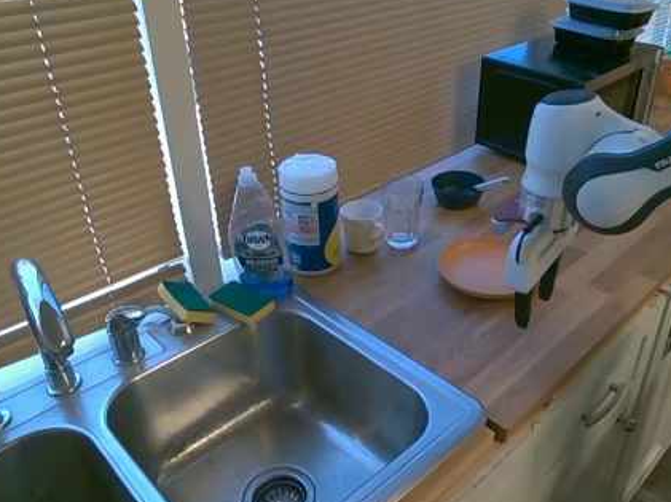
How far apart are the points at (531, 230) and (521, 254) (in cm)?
3.7
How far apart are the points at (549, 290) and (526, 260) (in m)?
0.190
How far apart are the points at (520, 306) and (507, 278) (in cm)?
8.8
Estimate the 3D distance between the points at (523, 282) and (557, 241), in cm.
10.4
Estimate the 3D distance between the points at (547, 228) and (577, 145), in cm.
12.6
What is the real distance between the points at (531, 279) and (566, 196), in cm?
15.6
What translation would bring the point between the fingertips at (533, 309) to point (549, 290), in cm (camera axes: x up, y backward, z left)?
2.9, -1.5, -2.9
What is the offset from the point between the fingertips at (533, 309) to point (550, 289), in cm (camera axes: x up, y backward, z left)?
3.1, -1.2, -3.1
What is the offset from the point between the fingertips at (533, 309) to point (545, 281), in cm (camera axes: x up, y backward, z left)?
4.4, -1.1, -2.3
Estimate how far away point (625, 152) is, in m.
0.729
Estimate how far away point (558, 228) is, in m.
0.873
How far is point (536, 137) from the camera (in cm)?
82.9
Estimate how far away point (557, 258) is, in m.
0.981
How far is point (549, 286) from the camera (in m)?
1.011
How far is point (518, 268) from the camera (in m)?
0.860
